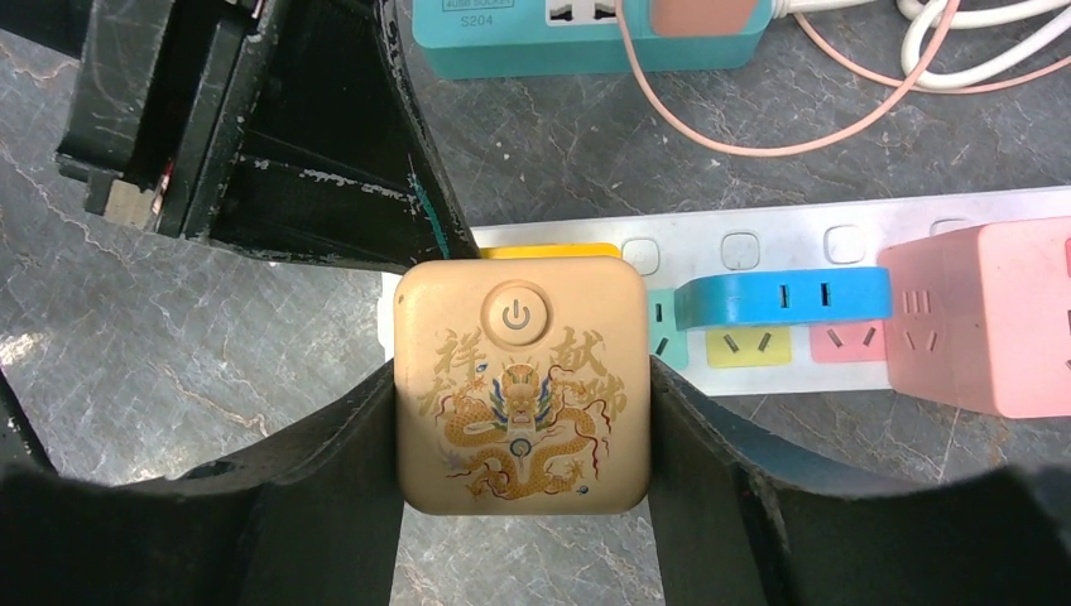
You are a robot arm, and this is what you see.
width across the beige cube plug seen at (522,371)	0.054 metres
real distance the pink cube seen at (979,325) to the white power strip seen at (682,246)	0.103 metres
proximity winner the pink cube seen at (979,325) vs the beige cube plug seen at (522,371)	the beige cube plug
